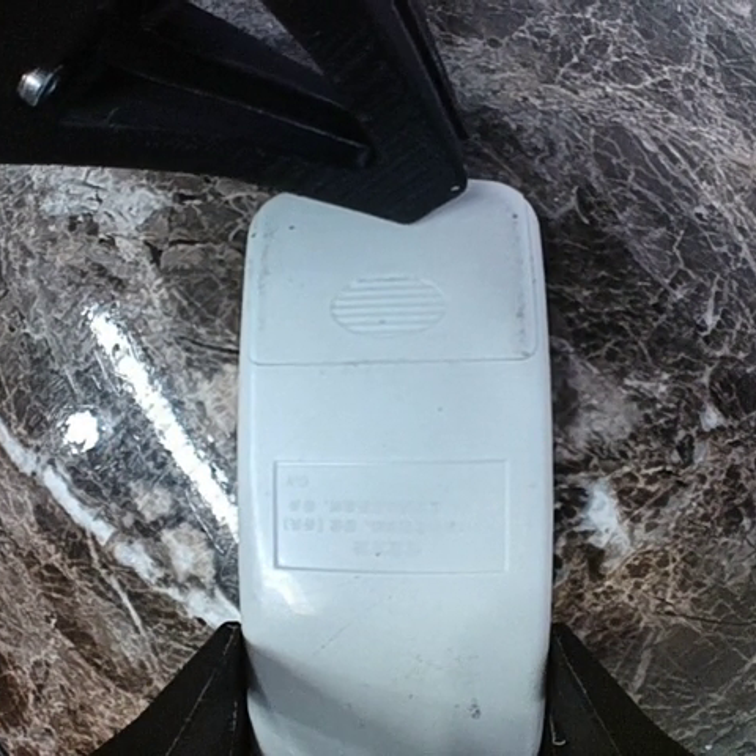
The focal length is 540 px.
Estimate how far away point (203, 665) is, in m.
0.08
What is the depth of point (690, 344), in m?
0.10
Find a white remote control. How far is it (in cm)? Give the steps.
Position in the image: (396, 473)
Endpoints: (240, 468), (552, 468)
Size in pixels = 552 − 240 = 312 px
Physical size ≈ 5.1 cm
Distance = focal length × physical size / size in pixels = 540 × 5.1 / 312 = 8.8 cm
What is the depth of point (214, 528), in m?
0.10
